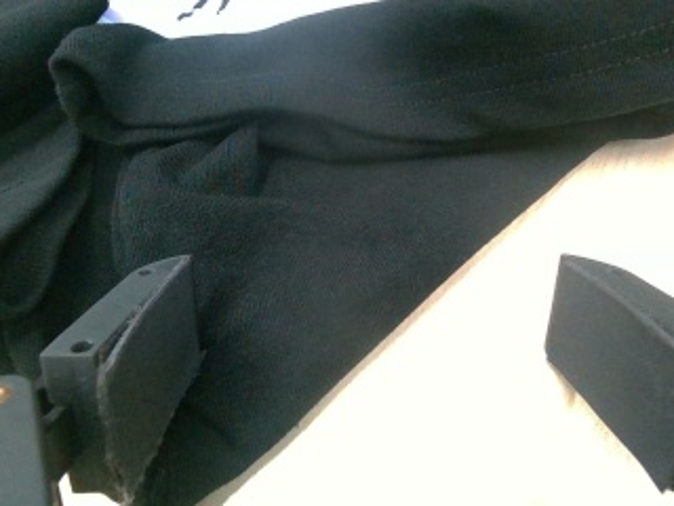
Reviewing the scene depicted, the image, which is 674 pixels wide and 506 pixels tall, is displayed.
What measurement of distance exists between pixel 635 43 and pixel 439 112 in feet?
0.135

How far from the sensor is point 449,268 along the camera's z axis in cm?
9.7

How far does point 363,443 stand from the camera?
0.090 metres

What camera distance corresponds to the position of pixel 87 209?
4.00 inches

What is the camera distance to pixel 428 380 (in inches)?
3.44

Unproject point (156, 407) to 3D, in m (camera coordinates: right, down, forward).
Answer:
(-0.029, 0.025, 0.072)

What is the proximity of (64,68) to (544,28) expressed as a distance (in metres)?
0.104

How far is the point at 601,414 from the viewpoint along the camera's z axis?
7.5cm

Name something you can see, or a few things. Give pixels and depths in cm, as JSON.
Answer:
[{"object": "dark fabric", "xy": [325, 211], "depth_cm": 10.0}]

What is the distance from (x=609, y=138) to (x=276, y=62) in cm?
8.4

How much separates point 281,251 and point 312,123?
0.109 ft

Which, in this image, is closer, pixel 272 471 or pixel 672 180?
pixel 272 471

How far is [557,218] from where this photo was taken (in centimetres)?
10.8

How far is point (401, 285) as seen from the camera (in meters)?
0.093

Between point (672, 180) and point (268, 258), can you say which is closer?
point (268, 258)

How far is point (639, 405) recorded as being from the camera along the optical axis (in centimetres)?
6.8

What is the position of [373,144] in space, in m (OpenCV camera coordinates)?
(0.009, -0.026, 0.109)

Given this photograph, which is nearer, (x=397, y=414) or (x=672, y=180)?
(x=397, y=414)
